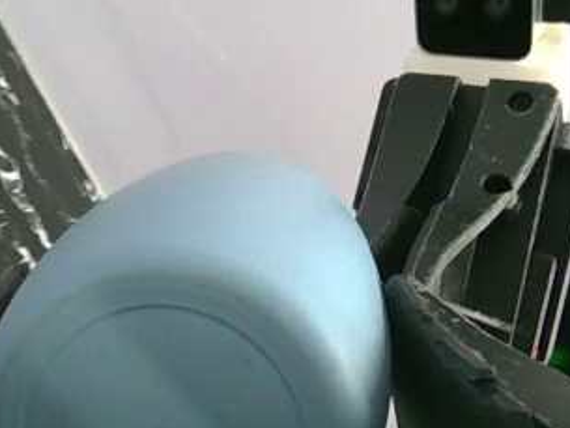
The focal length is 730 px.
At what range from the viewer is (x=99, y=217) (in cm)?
10.8

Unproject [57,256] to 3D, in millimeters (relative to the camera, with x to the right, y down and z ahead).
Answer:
(-32, 6, 100)

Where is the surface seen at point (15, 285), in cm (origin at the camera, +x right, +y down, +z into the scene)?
(-5.1, 1.3, 13.4)

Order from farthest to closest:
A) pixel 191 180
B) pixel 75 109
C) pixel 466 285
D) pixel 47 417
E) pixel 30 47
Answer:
pixel 75 109 > pixel 30 47 > pixel 466 285 > pixel 191 180 > pixel 47 417

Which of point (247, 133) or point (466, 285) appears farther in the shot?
point (247, 133)

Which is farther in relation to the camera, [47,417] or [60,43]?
[60,43]

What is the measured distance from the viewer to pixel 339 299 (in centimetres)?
10.2

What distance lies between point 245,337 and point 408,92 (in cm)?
17.2

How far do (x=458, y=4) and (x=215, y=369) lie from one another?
0.21m

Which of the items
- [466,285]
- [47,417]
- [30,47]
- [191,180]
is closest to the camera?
[47,417]

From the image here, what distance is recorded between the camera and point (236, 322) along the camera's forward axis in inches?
3.63

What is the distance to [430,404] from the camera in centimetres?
11.9

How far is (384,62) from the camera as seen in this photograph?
0.69 m

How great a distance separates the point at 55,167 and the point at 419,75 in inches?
17.31

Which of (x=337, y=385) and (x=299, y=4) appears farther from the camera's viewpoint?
(x=299, y=4)

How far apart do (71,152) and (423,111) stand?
47.8 centimetres

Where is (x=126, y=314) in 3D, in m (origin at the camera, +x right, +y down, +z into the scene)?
(-0.020, 0.013, 0.091)

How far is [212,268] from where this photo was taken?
9.3cm

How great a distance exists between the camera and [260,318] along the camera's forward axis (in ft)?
0.30

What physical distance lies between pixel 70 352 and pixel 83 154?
24.57 inches

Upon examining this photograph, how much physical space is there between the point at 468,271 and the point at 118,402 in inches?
6.33

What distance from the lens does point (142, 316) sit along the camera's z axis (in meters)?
0.09

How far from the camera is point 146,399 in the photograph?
92 mm
